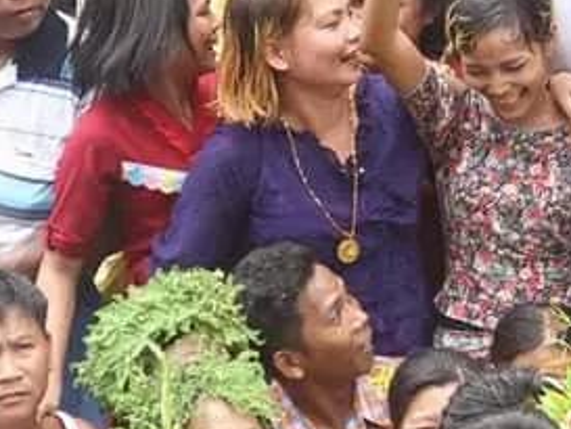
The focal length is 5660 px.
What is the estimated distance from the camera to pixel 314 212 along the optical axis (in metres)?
12.2

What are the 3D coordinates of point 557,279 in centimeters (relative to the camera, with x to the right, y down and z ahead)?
(59, 14, 1229)

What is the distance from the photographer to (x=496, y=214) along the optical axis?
40.3ft

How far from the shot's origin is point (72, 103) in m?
13.1

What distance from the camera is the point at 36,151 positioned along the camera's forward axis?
43.1 ft

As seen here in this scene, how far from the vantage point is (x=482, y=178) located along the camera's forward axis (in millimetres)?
12303

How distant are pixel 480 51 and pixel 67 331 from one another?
1.31 m

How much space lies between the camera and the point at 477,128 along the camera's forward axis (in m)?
12.3

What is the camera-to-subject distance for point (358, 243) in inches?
485

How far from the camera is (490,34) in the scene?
12.1m

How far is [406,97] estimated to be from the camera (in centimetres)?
1236

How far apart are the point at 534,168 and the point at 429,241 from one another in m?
0.51

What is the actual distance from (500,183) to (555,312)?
1.38 feet

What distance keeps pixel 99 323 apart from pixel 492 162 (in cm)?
111

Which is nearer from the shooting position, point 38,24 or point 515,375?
point 515,375

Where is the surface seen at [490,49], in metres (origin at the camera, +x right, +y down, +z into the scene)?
(0.44, -0.35, 12.08)

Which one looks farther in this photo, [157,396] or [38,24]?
[38,24]

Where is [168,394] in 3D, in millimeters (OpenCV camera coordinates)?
(-230, 353, 11123)

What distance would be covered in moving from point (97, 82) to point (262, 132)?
0.51m

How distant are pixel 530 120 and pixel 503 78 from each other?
0.20m
